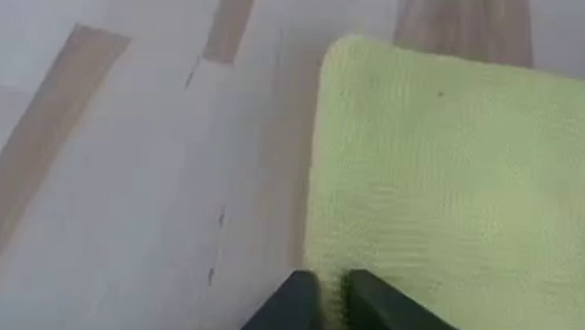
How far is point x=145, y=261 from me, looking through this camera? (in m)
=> 0.104 m
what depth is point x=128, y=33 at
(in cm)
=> 13.4 cm
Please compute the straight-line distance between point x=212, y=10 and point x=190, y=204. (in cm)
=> 6.0 cm
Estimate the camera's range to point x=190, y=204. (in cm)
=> 11.3 cm
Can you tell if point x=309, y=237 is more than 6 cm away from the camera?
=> yes
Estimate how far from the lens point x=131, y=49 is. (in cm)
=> 13.1 cm
